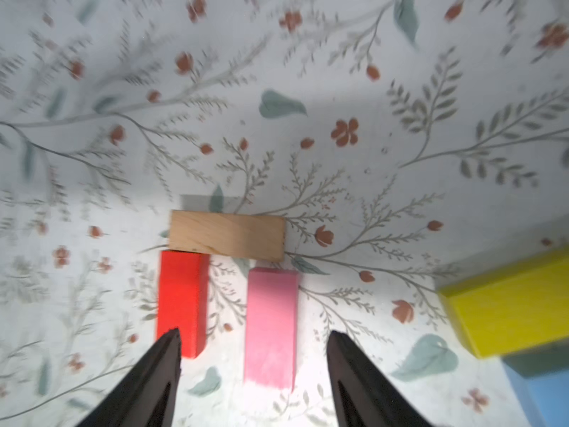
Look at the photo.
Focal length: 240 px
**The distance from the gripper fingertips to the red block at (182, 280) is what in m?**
0.073 m

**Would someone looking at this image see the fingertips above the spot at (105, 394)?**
yes

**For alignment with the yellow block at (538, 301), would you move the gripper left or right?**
right

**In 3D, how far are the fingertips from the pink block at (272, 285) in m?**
0.043 m

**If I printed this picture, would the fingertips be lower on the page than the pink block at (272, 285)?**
yes

